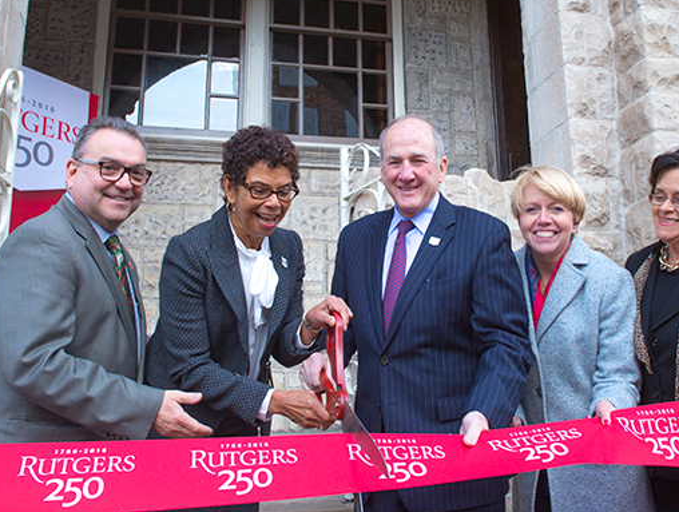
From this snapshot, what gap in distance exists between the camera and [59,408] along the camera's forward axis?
1.61 metres

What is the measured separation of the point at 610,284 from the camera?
6.66 feet

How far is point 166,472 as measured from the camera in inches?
64.4

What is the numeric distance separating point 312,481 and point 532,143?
3463 millimetres

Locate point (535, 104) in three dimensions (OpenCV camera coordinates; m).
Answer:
(1.49, -1.15, 4.31)

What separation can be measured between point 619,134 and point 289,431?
3499mm

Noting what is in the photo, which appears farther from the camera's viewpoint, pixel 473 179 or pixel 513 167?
pixel 513 167

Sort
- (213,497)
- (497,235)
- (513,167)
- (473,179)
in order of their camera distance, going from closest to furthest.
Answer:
(213,497), (497,235), (473,179), (513,167)

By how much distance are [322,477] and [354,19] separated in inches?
245

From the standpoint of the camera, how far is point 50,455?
1620 mm

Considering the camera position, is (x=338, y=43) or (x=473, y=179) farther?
(x=338, y=43)

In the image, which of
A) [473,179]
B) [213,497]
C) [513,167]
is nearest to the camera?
[213,497]

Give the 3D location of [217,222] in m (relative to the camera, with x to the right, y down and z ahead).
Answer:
(-0.42, -0.12, 2.00)

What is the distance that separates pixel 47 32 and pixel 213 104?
178 centimetres

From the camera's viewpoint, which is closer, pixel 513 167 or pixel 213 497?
pixel 213 497

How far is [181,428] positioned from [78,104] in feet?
14.7

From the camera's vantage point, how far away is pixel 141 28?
645cm

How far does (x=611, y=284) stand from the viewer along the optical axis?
2.03 m

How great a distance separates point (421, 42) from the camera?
671 cm

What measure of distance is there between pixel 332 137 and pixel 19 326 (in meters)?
5.25

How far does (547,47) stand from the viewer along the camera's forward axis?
4.14m

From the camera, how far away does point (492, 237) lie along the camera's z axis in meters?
1.88

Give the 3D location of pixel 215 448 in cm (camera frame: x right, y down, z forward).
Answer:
(-36, 56, 174)
